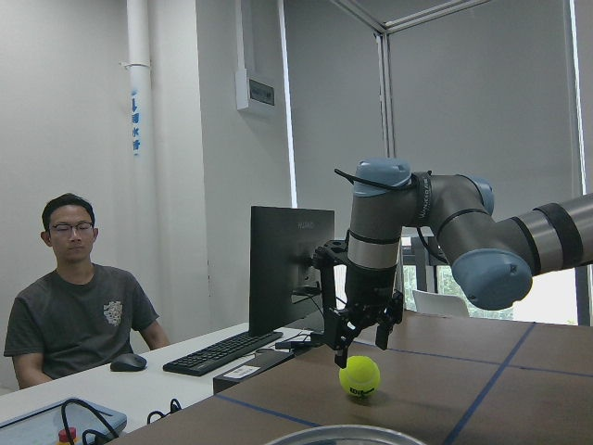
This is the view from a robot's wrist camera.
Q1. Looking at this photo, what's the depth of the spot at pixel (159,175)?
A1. The spot at pixel (159,175) sits about 2.51 m away.

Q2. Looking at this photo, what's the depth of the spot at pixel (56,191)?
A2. The spot at pixel (56,191) sits about 2.24 m away.

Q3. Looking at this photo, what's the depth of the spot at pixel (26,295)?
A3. The spot at pixel (26,295) sits about 1.48 m away.

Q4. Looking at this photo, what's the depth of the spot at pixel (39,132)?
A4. The spot at pixel (39,132) sits about 2.19 m away.

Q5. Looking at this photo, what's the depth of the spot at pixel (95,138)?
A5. The spot at pixel (95,138) sits about 2.42 m away.

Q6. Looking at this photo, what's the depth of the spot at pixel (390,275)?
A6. The spot at pixel (390,275) sits about 0.63 m away.

